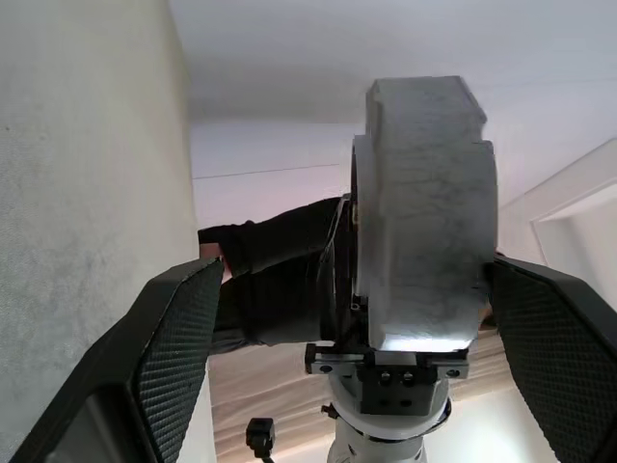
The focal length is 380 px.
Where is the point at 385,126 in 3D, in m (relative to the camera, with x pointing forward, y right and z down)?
(0.105, 0.020, -0.030)

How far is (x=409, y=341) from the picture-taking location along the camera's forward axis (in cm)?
10.6

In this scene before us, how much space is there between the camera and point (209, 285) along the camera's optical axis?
0.096 metres

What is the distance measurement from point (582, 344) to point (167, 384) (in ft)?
0.239

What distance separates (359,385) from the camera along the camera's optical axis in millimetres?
186

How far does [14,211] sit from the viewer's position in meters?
0.157

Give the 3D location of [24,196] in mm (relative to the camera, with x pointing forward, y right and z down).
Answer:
(167, -129, -17)

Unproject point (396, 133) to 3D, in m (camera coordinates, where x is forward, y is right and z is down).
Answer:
(0.104, 0.023, -0.027)

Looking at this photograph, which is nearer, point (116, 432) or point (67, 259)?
point (116, 432)

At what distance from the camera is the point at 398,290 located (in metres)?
0.100

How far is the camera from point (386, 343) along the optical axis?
0.107m

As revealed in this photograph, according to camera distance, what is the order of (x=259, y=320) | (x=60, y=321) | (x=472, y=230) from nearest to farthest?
(x=472, y=230) < (x=60, y=321) < (x=259, y=320)

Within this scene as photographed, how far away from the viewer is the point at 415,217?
3.90 inches

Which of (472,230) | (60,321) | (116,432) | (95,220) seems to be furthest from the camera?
(95,220)

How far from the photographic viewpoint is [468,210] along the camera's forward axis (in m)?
0.098

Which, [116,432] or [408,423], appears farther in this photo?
[408,423]

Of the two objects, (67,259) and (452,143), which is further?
(67,259)

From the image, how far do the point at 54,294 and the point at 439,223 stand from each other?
0.585ft

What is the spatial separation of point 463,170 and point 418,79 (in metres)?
0.038

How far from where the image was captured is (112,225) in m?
0.268

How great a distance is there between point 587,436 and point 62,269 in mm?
214

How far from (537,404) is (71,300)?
0.207 m
